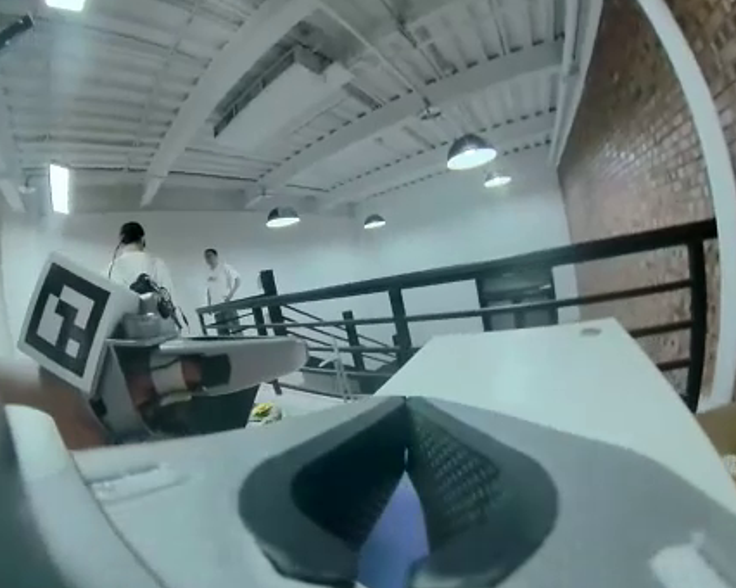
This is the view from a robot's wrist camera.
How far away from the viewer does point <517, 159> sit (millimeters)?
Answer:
Around 5021 mm.
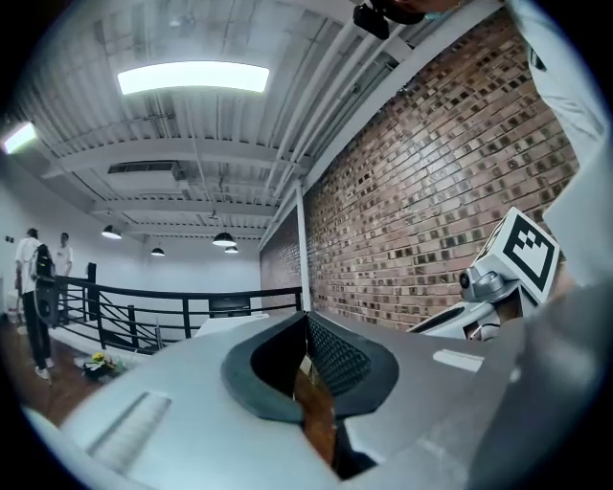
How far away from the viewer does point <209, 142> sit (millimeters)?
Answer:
Around 1521 mm.
